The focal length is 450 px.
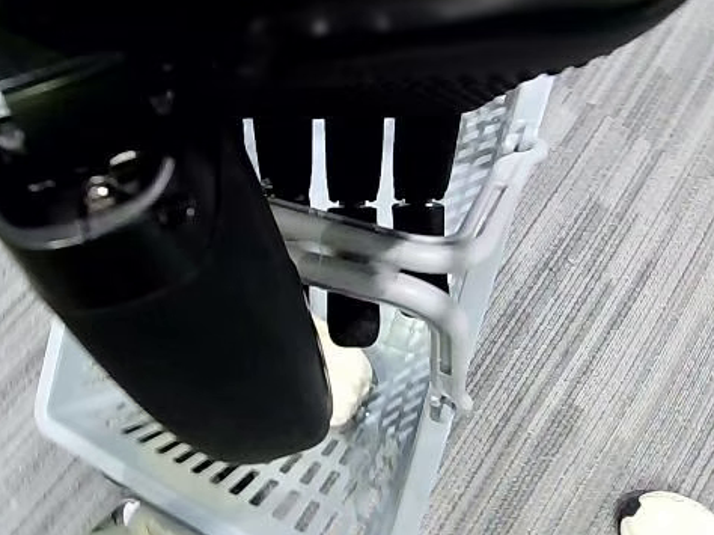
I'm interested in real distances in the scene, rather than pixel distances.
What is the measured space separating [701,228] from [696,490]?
14.34 inches

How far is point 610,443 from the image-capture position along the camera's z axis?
0.613 m

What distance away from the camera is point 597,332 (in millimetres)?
648

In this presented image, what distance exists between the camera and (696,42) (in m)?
0.801

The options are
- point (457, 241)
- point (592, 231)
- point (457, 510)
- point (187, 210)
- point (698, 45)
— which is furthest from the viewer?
point (698, 45)

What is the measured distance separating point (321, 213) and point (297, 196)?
0.021 m

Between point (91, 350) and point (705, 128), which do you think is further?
point (705, 128)

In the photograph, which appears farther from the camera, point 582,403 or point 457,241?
point 582,403

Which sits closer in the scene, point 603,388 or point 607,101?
point 603,388

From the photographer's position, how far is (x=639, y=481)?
617 mm

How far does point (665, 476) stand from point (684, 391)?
11.6cm

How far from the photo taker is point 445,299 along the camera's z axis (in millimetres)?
142

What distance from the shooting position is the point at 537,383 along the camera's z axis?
2.031ft

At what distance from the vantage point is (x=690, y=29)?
2.645 feet

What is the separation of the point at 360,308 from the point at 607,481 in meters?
0.620

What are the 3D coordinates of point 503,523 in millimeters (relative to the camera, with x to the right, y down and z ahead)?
(177, 313, 576)

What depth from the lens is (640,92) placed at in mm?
760

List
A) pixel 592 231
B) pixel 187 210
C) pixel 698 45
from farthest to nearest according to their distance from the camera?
1. pixel 698 45
2. pixel 592 231
3. pixel 187 210

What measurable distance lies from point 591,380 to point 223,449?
64.4 cm

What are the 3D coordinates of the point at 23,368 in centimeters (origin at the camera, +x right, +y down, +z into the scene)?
(-45.6, 13.8, 58.7)

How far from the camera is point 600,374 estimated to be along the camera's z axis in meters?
0.632

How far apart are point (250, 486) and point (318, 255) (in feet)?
0.863

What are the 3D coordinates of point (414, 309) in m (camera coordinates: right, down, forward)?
(0.016, 0.012, 0.134)
